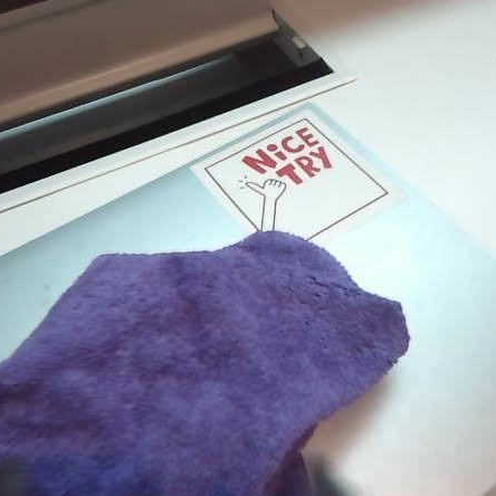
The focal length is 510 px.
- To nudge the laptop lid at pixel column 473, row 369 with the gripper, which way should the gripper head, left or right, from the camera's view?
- right
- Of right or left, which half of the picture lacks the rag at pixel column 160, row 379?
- right
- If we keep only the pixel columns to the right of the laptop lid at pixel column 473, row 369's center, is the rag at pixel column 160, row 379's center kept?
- no
